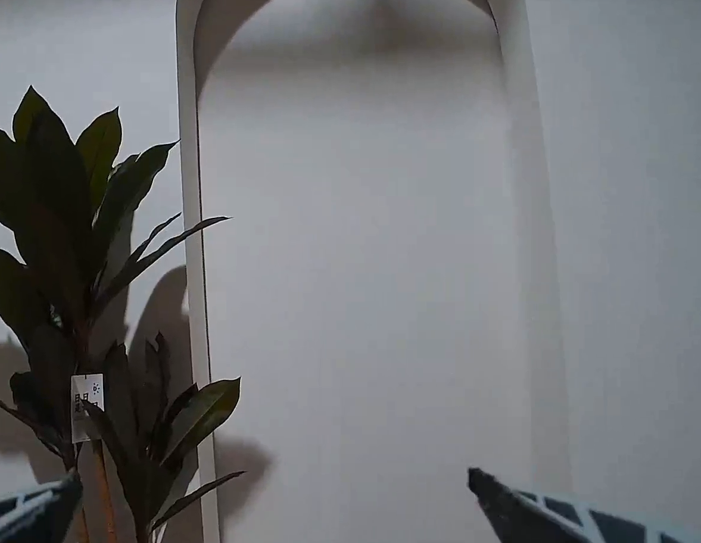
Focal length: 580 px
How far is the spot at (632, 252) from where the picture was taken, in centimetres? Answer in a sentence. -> Along the camera's viewing axis, the spot at (632, 252) is 129.3 cm out.
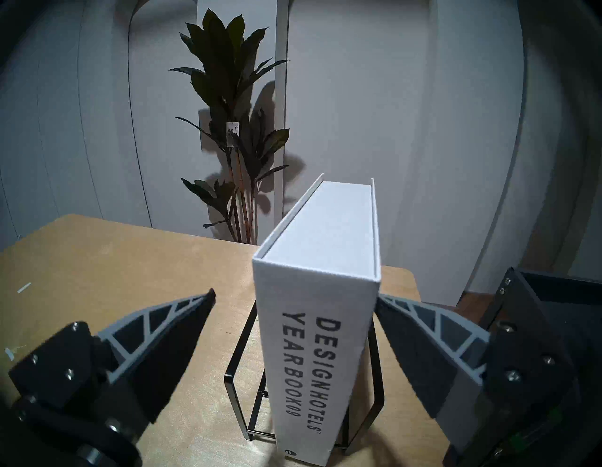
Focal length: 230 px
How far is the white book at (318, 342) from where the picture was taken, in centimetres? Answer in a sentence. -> Along the camera's viewing axis, the white book at (318, 342) is 9.2 cm out.
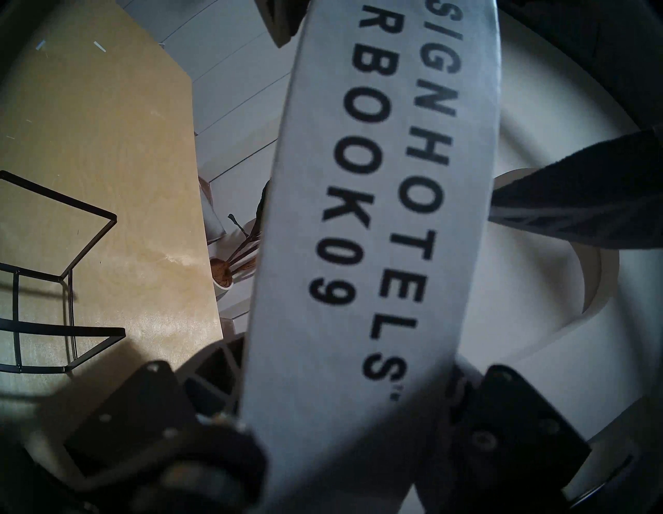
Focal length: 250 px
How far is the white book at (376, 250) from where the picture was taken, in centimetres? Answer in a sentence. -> Along the camera's viewing axis, the white book at (376, 250) is 5.6 cm out.
